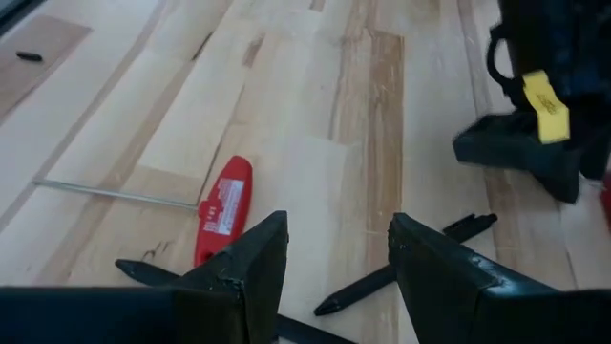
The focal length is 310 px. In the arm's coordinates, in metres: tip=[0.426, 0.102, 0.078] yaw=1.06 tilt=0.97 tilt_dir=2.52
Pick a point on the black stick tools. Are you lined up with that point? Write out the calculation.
Black stick tools: at (368, 286)
Where the gripper would land if lowered straight down: (303, 286)
Offset right in the picture ≈ 0.035 m
Offset up in the picture ≈ 0.000 m
Picture right, in the arm's axes = (cos(yaw), sin(yaw)) = (cos(1.06), sin(1.06)) = (0.489, 0.872)
Picture up, in the arm's axes = (-sin(yaw), cos(yaw)) = (-0.872, 0.489)
Move = offset right × picture right + offset up × picture up = 0.035 × (0.489, 0.872) + 0.000 × (-0.872, 0.489) = (0.017, 0.031) m
Target = tip + move = (0.426, 0.102) + (0.017, 0.031) = (0.443, 0.133) m
Length of the move = √(0.017² + 0.031²) = 0.035 m
Lined up (within 0.02 m)? 0.035 ≥ 0.02, so no
